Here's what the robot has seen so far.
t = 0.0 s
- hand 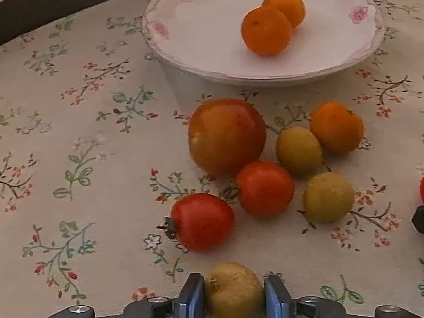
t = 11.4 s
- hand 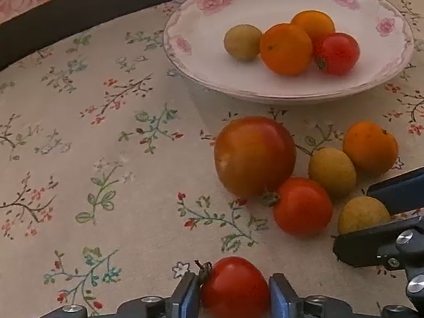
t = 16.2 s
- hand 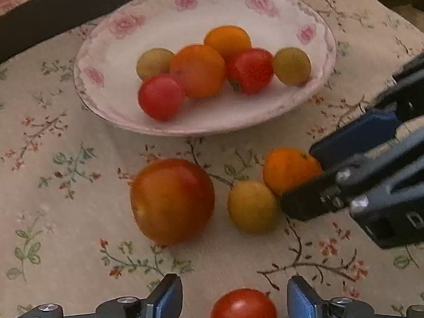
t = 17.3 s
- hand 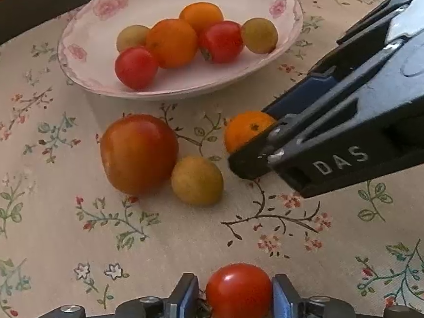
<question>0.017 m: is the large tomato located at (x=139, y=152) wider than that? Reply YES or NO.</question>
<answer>YES</answer>
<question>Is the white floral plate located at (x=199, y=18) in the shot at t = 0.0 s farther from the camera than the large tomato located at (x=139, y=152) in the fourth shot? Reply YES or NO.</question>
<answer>YES</answer>
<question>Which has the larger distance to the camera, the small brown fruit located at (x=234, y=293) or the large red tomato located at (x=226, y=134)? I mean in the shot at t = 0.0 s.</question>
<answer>The large red tomato</answer>
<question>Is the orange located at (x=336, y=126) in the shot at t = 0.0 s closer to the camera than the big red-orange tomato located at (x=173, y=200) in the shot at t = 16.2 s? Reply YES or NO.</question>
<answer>NO</answer>
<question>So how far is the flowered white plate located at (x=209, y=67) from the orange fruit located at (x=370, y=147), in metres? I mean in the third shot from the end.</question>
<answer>Around 0.130 m</answer>
